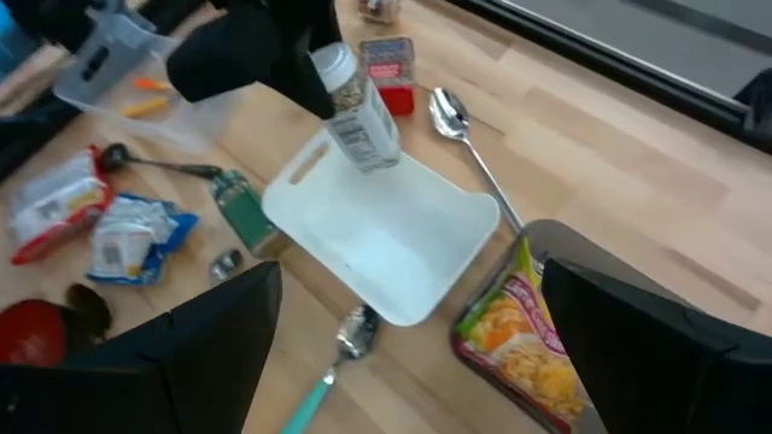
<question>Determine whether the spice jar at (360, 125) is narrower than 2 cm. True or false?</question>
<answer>false</answer>
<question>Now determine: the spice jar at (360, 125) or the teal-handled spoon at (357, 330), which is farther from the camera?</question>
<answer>the teal-handled spoon</answer>
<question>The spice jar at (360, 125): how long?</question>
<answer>around 10.9 cm</answer>
